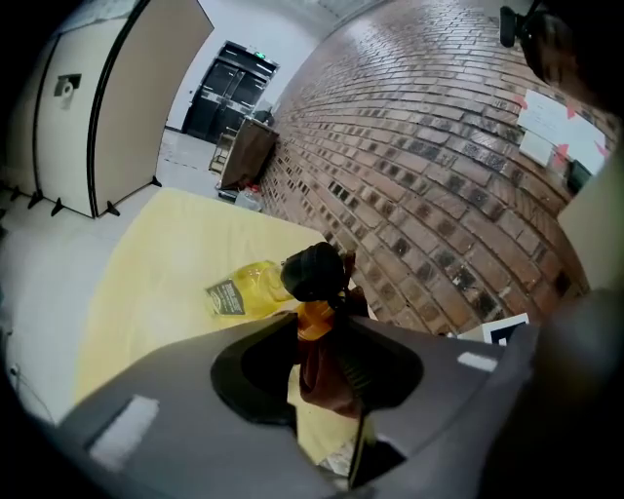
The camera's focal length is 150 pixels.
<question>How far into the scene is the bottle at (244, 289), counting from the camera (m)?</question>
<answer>Approximately 0.114 m.</answer>
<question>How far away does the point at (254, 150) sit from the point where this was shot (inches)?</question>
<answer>Roughly 56.6 in from the viewpoint.</answer>
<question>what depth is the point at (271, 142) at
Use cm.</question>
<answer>Approximately 149.6 cm.</answer>
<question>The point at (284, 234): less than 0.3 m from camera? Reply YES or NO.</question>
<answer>NO</answer>
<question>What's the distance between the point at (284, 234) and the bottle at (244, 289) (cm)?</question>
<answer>Looks like 37.7 cm.</answer>
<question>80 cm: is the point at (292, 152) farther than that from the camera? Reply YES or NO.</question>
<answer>YES</answer>
